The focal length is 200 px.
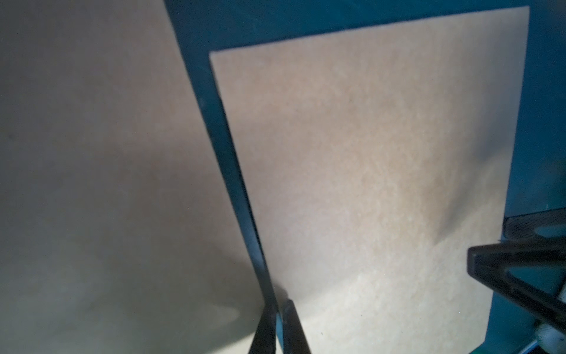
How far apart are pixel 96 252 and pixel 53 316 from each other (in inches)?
1.02

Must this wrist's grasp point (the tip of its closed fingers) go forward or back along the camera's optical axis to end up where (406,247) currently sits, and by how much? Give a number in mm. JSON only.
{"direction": "forward", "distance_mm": 17}

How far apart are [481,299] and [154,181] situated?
0.772 feet

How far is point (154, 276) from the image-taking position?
7.4cm

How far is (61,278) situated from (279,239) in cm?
7.6

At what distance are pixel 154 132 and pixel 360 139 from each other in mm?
79

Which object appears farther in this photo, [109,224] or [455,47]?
[455,47]

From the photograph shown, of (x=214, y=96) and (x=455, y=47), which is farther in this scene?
(x=455, y=47)

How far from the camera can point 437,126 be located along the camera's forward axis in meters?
0.098

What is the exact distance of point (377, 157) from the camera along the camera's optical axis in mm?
92

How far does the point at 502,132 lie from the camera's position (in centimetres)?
11.5

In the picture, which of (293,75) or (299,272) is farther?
(299,272)

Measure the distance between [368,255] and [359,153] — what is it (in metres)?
0.051

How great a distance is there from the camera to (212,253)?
7.9 centimetres

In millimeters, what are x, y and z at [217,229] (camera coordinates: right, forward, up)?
(-24, 77, -14)

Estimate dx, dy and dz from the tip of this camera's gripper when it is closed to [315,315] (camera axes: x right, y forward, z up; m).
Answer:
(0.019, 0.008, -0.009)

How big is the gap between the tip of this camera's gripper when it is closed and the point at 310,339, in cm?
3.0

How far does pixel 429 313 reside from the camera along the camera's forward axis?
13.6 centimetres

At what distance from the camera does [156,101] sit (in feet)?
0.206

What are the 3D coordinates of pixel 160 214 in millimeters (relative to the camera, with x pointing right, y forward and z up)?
(-42, 70, -7)

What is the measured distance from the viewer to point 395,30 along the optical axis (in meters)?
0.080

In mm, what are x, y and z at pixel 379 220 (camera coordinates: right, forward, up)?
(51, 101, -13)

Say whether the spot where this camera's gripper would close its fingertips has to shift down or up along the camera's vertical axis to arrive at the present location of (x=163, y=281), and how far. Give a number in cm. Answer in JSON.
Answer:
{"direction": "up", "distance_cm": 1.9}

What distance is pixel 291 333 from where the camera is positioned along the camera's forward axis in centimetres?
7.2
